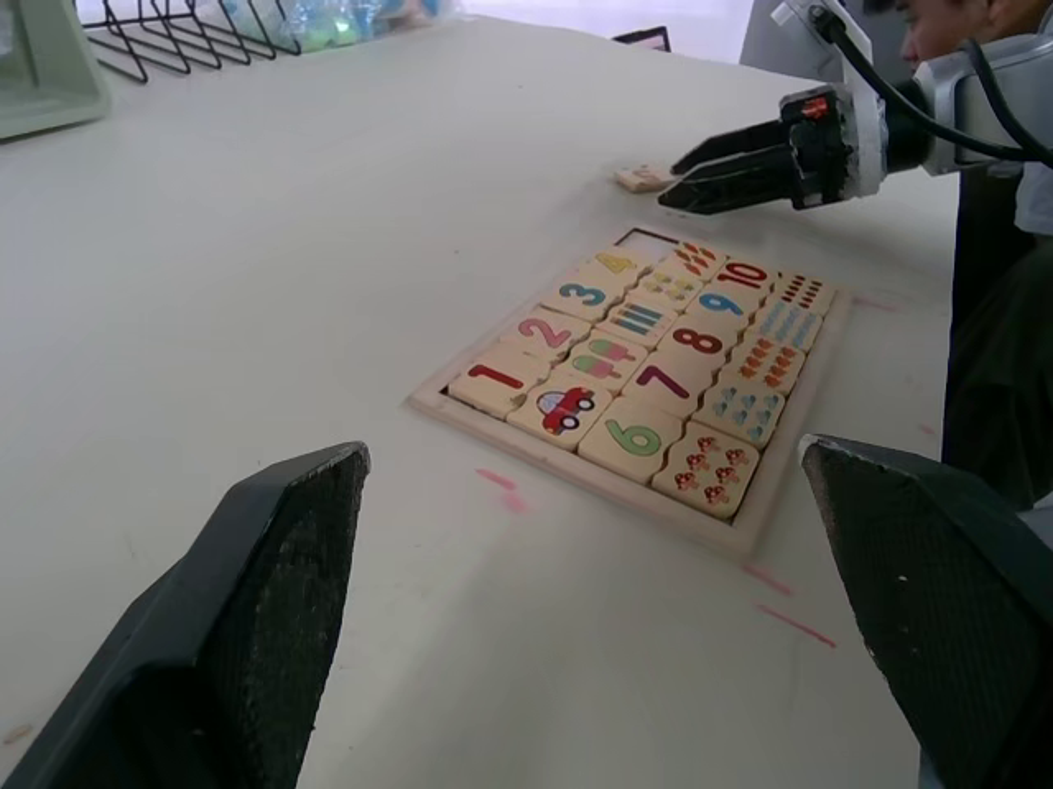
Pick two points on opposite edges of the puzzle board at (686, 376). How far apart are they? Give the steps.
Actual size ≈ 12.6 cm
Edges: (527, 303), (800, 429)
Size in the image = sqrt((800 - 527)^2 + (429 - 303)^2) = 301 px
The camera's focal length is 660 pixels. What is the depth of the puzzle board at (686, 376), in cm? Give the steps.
Distance = focal length * actual size / size in the image = 660 * 12.6 / 301 = 27.6 cm
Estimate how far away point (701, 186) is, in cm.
37.9
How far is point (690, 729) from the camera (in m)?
0.16
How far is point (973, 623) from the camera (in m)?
0.07
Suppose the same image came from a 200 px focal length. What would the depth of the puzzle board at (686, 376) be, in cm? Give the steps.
Distance = focal length * actual size / size in the image = 200 * 12.6 / 301 = 8.4 cm
